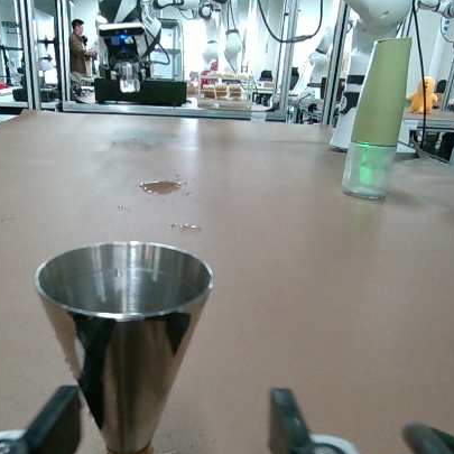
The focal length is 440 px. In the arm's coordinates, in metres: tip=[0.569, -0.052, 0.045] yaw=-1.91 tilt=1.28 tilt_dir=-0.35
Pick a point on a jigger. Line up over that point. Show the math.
Jigger: at (124, 303)
Spot straight below the gripper: (174, 419)
Error right in the image ≈ -0.016 m
Error up in the image ≈ -0.006 m, ignoring height (the point only appears above the landing spot because of the viewpoint)
Image right, in the arm's axes = (cos(yaw), sin(yaw)) = (cos(-1.91), sin(-1.91)) = (-0.333, -0.943)
Image up, in the arm's axes = (-sin(yaw), cos(yaw)) = (0.943, -0.333)
Move = error right × image right + error up × image up = -0.016 × (-0.333, -0.943) + (-0.006) × (0.943, -0.333) = (0.000, 0.017) m
Goal = tip + move = (0.569, -0.052) + (0.000, 0.017) = (0.569, -0.035) m
Length of the move = √(0.000² + 0.017²) = 0.017 m
Lined up already (within 0.02 m)? 0.017 < 0.02, so yes
